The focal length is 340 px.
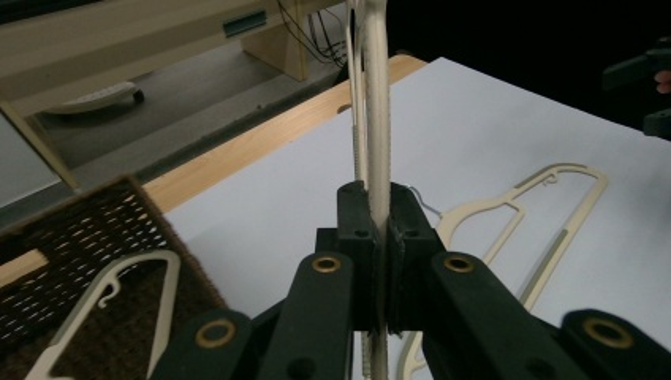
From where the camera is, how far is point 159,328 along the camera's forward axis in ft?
1.03

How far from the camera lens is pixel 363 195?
0.10 meters

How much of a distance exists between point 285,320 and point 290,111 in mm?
589

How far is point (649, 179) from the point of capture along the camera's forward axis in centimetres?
45.0

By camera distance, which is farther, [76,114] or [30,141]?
[76,114]

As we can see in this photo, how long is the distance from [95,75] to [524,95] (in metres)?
1.34

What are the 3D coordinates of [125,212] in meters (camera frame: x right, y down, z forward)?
(-0.203, 0.022, 0.330)

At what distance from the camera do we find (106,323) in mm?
330

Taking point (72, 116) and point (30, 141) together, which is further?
point (72, 116)

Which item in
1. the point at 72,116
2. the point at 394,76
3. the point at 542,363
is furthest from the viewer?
the point at 72,116

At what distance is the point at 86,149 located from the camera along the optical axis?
149.4 centimetres

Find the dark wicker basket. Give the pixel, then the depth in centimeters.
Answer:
(79,230), 30.8 centimeters

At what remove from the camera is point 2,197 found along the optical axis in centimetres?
116.8

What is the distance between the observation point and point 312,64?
1939 mm

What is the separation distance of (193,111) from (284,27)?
60.3 cm

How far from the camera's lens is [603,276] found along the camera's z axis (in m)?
0.36

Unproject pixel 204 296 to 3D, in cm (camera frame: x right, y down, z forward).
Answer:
(-13.2, 10.8, 34.5)

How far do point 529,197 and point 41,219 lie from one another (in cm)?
51.6
